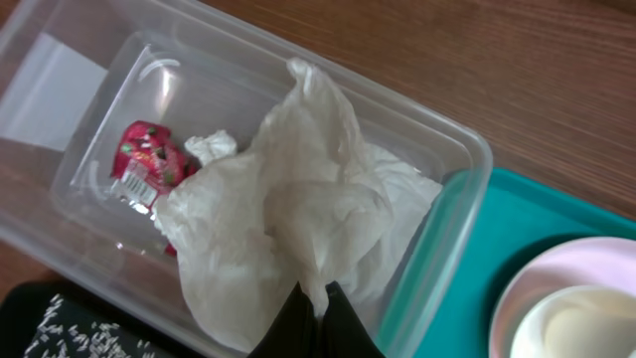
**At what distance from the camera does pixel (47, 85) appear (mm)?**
242 mm

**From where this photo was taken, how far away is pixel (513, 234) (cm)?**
27.7 cm

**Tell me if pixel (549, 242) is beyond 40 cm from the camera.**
no

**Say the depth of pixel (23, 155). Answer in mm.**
252 mm

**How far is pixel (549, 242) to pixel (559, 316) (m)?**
0.060 m

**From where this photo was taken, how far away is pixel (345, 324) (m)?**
0.066 m

